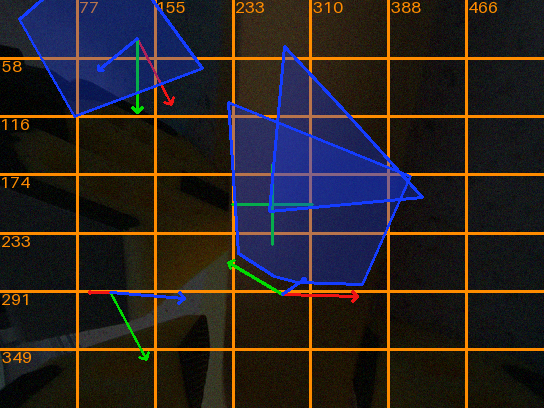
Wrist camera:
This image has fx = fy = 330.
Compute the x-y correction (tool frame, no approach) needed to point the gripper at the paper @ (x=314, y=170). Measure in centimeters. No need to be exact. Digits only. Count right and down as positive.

1, -5

